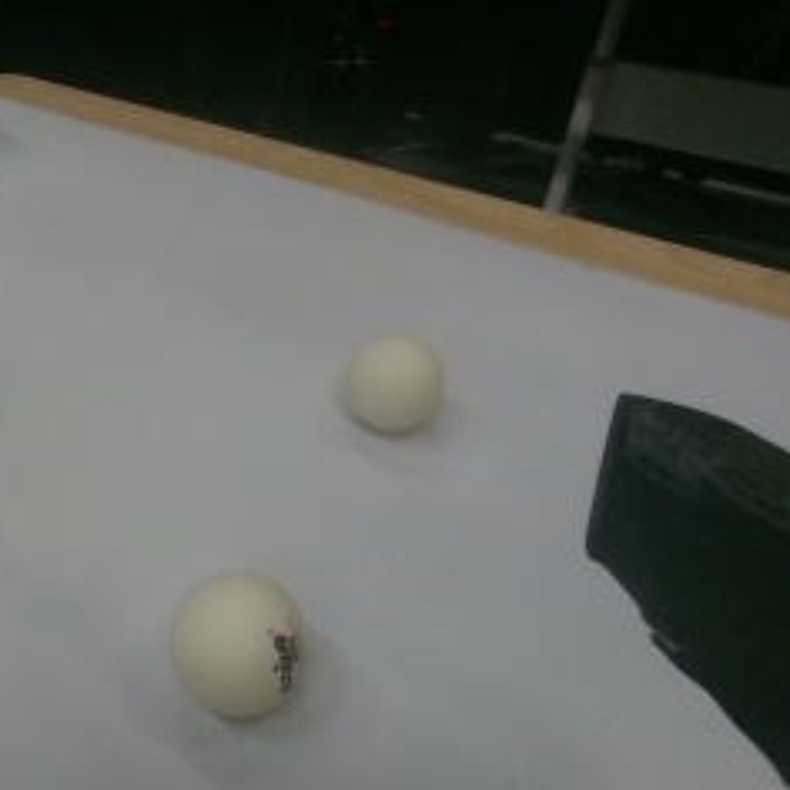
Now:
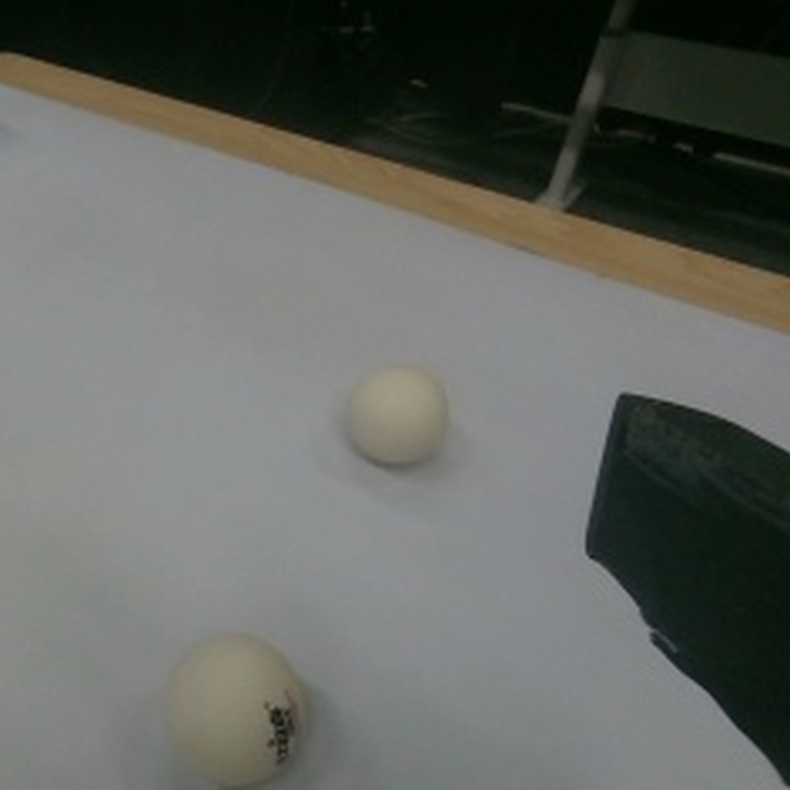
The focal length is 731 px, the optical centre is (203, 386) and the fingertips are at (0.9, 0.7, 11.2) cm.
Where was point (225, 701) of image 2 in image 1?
[228, 633]
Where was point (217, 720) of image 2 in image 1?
[220, 652]
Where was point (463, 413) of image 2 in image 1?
[458, 384]
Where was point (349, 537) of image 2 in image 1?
[348, 498]
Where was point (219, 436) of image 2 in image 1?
[220, 411]
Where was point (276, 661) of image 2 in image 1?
[278, 593]
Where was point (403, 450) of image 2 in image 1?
[400, 418]
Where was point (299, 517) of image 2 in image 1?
[299, 481]
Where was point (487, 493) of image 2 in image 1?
[482, 460]
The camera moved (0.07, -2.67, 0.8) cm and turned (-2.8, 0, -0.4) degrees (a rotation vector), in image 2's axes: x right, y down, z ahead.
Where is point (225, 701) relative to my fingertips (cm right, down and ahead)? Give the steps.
Match in image 1: (228, 633)
Lens distortion: small
Without the rotation = (228, 633) rotated by (2.8, 0, 0.4) degrees = (226, 594)
Disparity in y = 594 - 701 = -107 px
Pixels from centre = 594 - 386 = 208 px
Depth = (focal length × move down - pixels from centre × move ahead) / disparity = (731 × (-2.67) - 208 × 0.8) / (-107) = (-1951.77 - 166.4) / (-107) = -2118.17 / (-107) = 19.8 cm
Right of the camera = (x - centre x) × depth / focal length = (225 - 203) × 19.8 / 731 = 0.6 cm
Down from the camera = (y - centre y) × depth / focal length = (701 - 386) × 19.8 / 731 = 8.5 cm
From the fingertips = (right, down, depth) - fingertips = (0.6, 8.5, 19.8) - (0.9, 0.7, 11.2) = (-0.3, 7.8, 8.6) cm
Is that point where the fingertips would close? no
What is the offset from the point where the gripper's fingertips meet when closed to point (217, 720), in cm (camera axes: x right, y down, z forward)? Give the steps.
Match in image 1: (220, 652)
Lens distortion: small
Without the rotation = (220, 652) rotated by (2.8, 0, 0.4) degrees = (218, 612)
Disparity in y = 612 - 720 = -108 px
Pixels from centre = 612 - 386 = 226 px
Depth = (focal length × move down - pixels from centre × move ahead) / disparity = (731 × (-2.67) - 226 × 0.8) / (-108) = (-1951.77 - 180.8) / (-108) = -2132.57 / (-108) = 19.7 cm
Right of the camera = (x - centre x) × depth / focal length = (217 - 203) × 19.7 / 731 = 0.4 cm
Down from the camera = (y - centre y) × depth / focal length = (720 - 386) × 19.7 / 731 = 9.0 cm
From the fingertips = (right, down, depth) - fingertips = (0.4, 9.0, 19.7) - (0.9, 0.7, 11.2) = (-0.5, 8.3, 8.5) cm
Is that point where the fingertips would close? no
